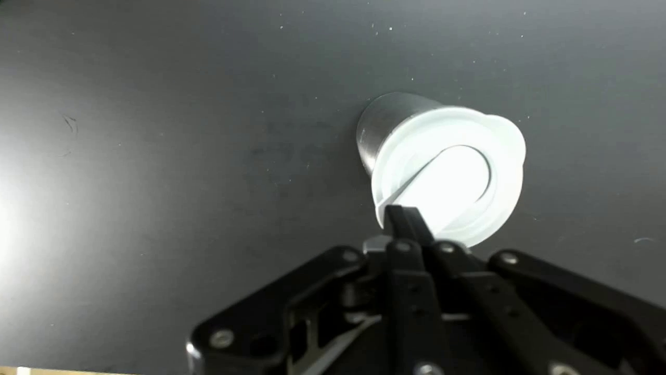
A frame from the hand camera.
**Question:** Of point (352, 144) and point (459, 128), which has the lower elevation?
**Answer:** Point (352, 144)

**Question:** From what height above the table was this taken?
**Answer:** Roughly 46.0 centimetres

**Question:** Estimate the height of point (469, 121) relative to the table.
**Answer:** Roughly 24.4 centimetres

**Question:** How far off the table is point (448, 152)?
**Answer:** Roughly 24.6 centimetres

